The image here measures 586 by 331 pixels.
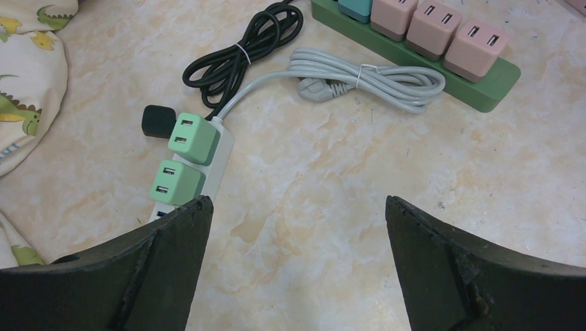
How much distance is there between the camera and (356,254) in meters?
0.298

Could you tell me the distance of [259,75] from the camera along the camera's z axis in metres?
0.378

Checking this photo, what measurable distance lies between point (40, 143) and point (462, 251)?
1.705ft

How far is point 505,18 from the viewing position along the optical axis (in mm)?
345

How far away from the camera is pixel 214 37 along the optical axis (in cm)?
40.9

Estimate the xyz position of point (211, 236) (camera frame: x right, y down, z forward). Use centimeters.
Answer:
(-9.5, 7.9, 32.8)

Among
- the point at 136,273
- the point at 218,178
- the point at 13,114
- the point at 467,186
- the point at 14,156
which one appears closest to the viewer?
the point at 136,273

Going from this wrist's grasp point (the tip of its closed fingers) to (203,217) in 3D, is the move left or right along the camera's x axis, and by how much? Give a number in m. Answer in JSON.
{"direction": "left", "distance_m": 0.044}

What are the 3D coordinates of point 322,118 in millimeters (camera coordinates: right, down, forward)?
(28, -54, 347)

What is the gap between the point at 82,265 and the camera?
6.7 cm

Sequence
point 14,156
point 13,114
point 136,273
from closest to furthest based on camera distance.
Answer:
1. point 136,273
2. point 13,114
3. point 14,156

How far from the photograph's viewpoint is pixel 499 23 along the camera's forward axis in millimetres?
344

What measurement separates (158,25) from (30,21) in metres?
0.187

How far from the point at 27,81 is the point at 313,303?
0.442 metres

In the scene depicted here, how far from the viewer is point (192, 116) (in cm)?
28.6

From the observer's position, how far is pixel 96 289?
0.215 feet

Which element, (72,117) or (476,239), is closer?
(476,239)

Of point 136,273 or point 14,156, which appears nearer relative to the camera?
point 136,273

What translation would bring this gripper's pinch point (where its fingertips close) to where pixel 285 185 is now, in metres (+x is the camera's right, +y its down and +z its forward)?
(-0.013, 0.002, 0.181)

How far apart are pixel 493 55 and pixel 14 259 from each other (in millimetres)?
535

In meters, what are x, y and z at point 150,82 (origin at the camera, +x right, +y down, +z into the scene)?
(-0.202, -0.114, 0.406)

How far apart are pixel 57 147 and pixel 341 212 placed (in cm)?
38.9

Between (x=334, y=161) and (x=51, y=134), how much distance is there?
1.285ft

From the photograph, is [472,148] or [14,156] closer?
[472,148]

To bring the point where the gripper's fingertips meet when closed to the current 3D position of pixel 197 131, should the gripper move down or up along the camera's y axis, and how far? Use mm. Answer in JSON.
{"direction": "up", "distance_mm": 52}

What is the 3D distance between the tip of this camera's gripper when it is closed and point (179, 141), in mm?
180

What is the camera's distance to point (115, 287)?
7.2cm
